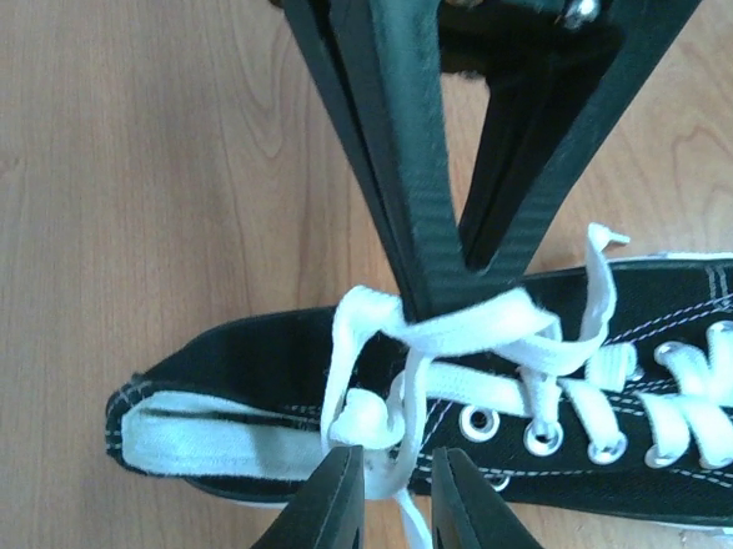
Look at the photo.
If I widen the canvas only on the side where the shoe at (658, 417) lies relative to the gripper, do I extend the right or left edge? right
If I slice the image with a vertical cut through the gripper, which piece, left or right, would not contain the shoe? left
Counting pixel columns from the left edge, does the metal eyelet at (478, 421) come after the middle column? yes
If the camera rolled a half turn around its lens axis, which side of the image would the metal eyelet be on, left or right? left
